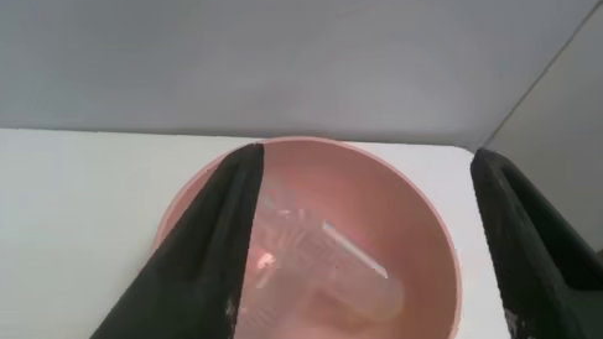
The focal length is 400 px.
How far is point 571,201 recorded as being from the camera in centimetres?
47.4

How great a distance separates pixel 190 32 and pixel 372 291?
19.0 cm

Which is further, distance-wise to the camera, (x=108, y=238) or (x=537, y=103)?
(x=537, y=103)

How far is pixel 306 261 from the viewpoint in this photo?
0.25 m

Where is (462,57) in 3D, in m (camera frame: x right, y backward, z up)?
(0.113, -0.275, 0.078)

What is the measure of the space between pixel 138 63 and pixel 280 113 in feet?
0.33

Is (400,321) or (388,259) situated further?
(388,259)

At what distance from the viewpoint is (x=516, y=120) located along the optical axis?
33.7cm

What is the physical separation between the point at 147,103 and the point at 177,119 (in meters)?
0.02

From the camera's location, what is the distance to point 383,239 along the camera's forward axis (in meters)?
0.25

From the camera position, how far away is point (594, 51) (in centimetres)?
27.7

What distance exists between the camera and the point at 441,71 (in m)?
0.28

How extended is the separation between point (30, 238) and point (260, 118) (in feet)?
0.55

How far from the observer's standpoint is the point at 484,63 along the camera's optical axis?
280mm

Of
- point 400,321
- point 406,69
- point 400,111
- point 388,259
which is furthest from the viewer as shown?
point 400,111

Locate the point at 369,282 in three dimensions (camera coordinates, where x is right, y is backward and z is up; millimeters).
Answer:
(43, -247, -71)

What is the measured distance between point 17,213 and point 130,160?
0.07 meters

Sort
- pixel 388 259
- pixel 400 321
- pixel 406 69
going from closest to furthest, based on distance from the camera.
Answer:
pixel 400 321 → pixel 388 259 → pixel 406 69

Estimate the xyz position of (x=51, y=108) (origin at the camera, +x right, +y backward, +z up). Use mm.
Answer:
(-170, -287, 42)

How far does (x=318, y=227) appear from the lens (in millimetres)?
256

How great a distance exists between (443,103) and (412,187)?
11.7 cm

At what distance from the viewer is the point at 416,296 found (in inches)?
8.76
